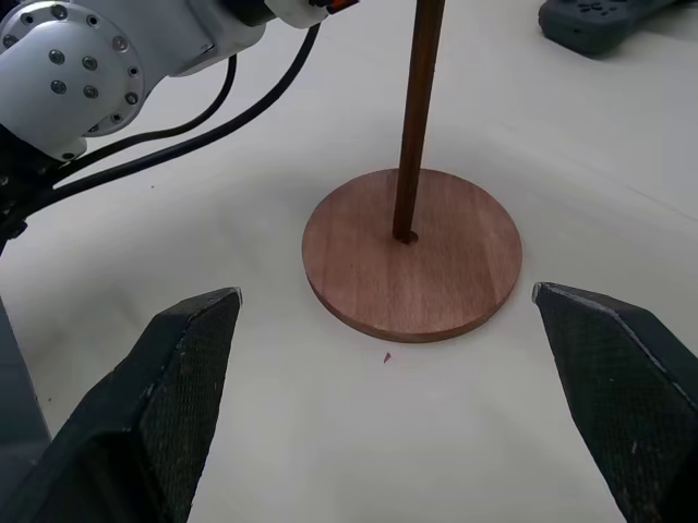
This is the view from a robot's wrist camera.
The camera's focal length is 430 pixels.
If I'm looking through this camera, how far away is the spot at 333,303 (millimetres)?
247 millimetres
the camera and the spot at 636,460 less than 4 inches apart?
Yes
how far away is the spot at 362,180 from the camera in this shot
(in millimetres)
307 millimetres
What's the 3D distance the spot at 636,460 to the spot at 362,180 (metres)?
0.259 metres
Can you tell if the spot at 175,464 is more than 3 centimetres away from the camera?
Yes
